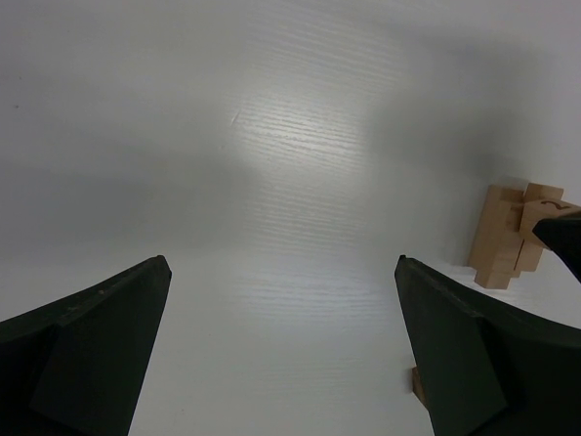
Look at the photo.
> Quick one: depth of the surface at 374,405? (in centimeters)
~35.9cm.
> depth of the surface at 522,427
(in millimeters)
~68mm.
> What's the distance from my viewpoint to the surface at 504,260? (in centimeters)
~31.3cm.
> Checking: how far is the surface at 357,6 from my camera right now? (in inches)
~9.9in.
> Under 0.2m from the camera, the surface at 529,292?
No.
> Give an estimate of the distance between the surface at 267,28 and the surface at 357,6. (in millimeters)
~64mm.
